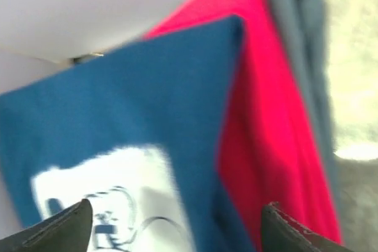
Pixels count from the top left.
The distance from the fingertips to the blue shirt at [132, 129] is 6 centimetres.
